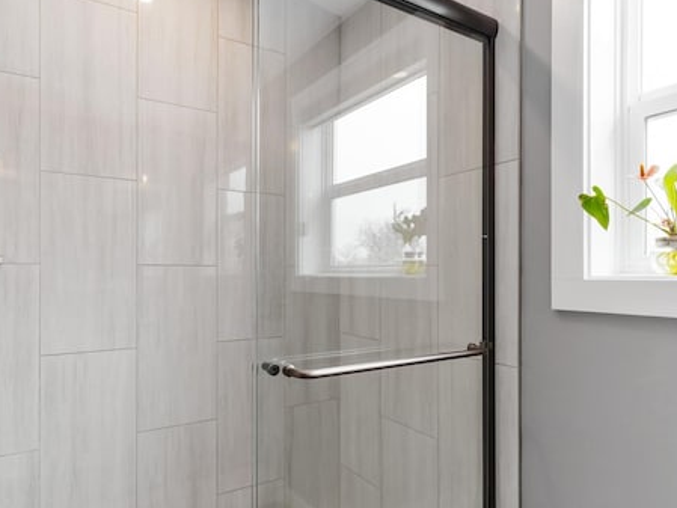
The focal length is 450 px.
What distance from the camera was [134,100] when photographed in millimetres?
1477

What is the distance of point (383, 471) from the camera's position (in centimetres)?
108

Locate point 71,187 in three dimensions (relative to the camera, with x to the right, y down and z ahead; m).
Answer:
(-0.84, -0.21, 1.35)

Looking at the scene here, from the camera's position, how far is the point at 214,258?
162cm

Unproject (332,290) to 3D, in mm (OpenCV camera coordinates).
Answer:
(-16, 83, 1008)

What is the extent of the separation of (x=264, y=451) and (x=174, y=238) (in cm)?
88

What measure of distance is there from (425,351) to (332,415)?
0.98 ft

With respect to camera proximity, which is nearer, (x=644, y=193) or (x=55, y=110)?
(x=644, y=193)

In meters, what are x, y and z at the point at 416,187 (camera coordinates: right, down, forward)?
(0.19, -0.16, 1.15)

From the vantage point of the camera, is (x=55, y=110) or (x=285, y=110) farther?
(x=55, y=110)

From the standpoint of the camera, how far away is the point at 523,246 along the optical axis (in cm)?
123

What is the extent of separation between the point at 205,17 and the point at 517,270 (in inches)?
54.2

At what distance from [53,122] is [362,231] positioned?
3.39ft

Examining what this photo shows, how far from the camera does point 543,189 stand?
120 cm

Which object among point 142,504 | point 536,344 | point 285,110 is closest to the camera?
point 285,110

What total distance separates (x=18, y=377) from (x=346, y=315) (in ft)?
3.34

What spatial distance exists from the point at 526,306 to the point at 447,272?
23 cm

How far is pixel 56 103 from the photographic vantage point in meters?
1.33

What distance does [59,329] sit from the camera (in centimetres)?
131

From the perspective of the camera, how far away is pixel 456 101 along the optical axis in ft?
4.02

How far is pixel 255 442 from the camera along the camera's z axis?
3.08 ft

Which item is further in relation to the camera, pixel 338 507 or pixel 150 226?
pixel 150 226

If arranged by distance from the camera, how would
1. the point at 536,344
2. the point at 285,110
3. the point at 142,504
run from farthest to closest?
the point at 142,504, the point at 536,344, the point at 285,110
